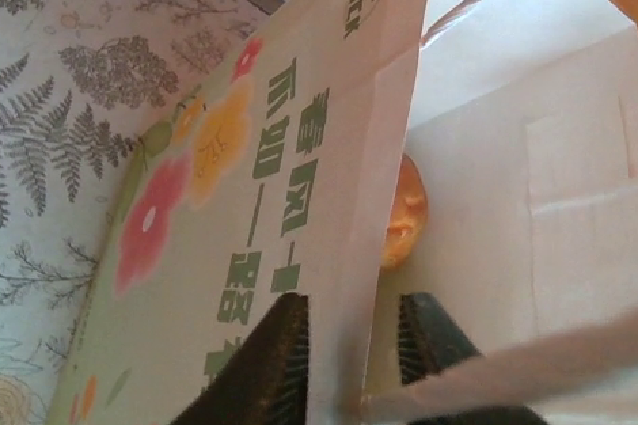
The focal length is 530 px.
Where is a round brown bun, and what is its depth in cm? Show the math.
Position in the image: (407, 220)
Opposite edges: (398, 267), (418, 171)
Size in pixels = √((418 − 398)² + (267 − 171)²) = 98 px
Physical size ≈ 4.5 cm
Distance from the camera = focal length × physical size ÷ size in pixels = 530 × 4.5 ÷ 98 = 24.3 cm
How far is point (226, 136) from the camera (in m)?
0.204
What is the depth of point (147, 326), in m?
0.192
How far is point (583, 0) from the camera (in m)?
0.193
